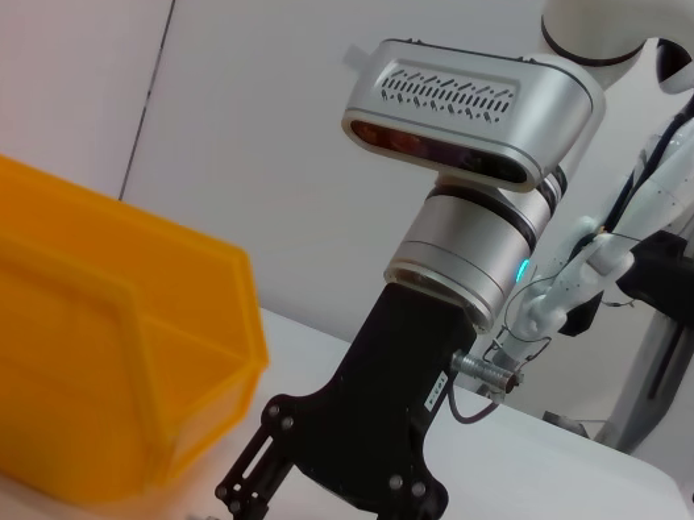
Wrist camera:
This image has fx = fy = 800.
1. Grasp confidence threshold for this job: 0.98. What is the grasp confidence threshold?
It is 0.98.
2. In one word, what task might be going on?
Picking
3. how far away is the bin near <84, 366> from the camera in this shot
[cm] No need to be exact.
36 cm
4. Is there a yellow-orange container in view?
Yes, on the left.
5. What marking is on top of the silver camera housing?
It has a pattern of short slanted and straight dark slots.
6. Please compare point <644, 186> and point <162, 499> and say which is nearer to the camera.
point <162, 499>
